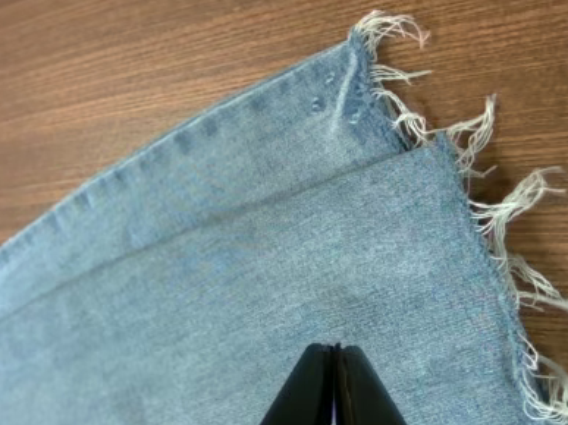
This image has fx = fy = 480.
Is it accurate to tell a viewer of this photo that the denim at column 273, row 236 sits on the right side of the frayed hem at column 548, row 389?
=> no
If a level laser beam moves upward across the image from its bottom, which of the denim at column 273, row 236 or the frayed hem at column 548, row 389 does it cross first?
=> the frayed hem
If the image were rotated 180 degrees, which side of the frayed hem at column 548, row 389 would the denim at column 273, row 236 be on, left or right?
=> right
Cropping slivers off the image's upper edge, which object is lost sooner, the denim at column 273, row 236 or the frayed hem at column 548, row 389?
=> the denim
